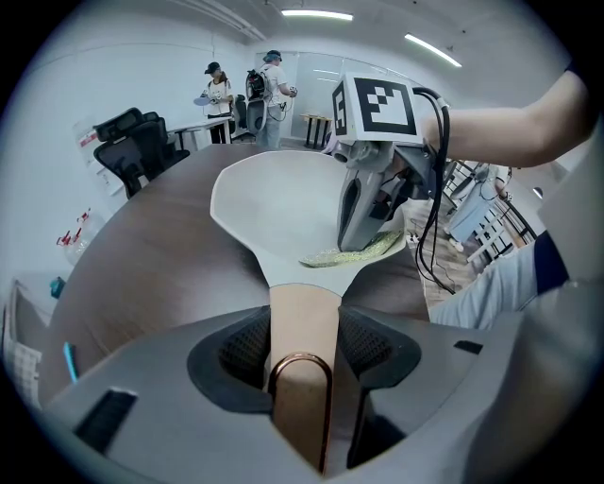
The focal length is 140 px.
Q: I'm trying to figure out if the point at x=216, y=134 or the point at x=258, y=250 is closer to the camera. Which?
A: point at x=258, y=250
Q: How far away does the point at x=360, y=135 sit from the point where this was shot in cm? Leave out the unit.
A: 9.4
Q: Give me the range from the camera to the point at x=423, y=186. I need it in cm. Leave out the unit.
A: 11.3
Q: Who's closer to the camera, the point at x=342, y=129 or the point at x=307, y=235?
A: point at x=342, y=129
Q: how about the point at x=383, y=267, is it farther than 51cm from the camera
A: no
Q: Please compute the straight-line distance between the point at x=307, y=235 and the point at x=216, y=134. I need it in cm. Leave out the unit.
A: 292.9
